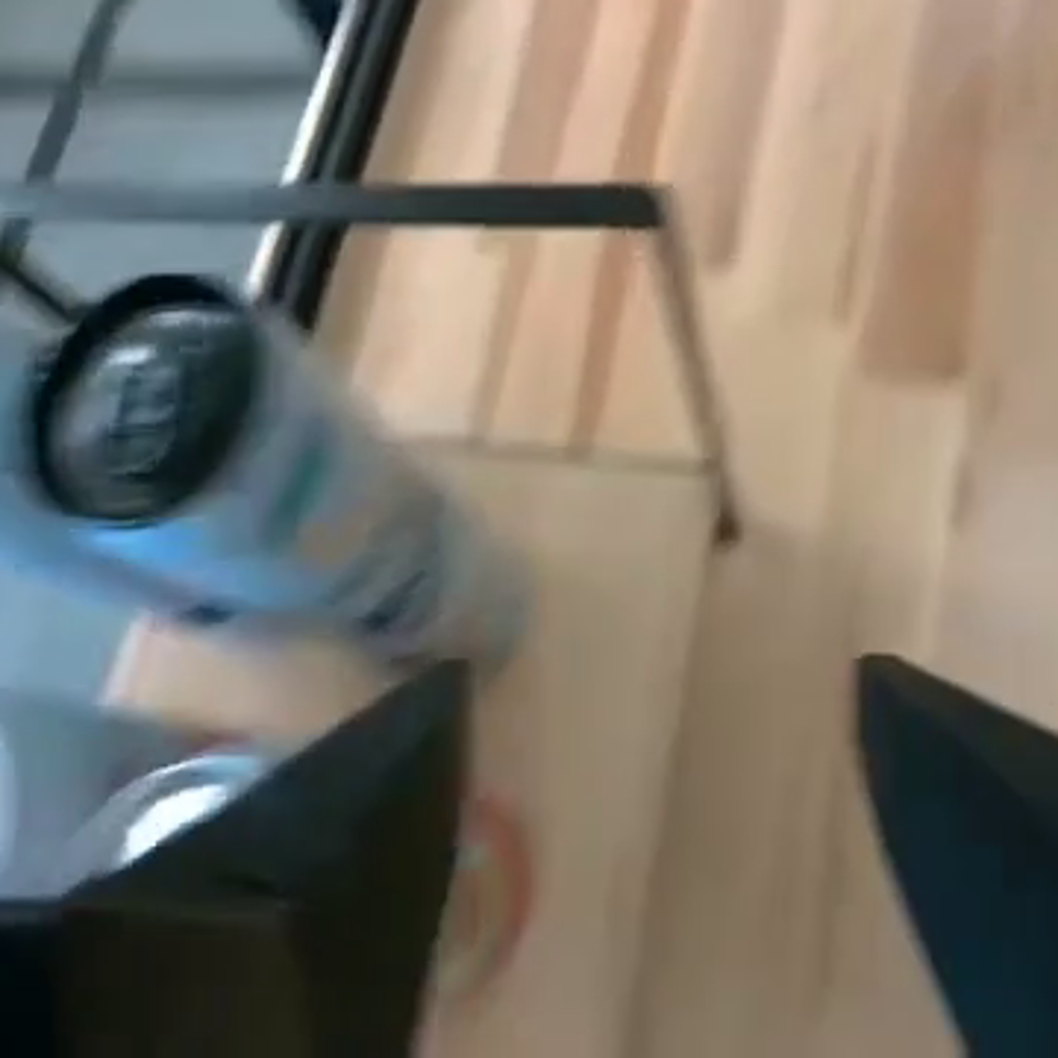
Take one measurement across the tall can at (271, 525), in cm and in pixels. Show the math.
True size ≈ 5.1 cm
Edges: (237, 605), (334, 384)
Size in the image = √((334 − 237)² + (605 − 384)²) = 241 px
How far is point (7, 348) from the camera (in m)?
0.20
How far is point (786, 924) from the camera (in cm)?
30.5
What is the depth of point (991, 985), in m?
0.08
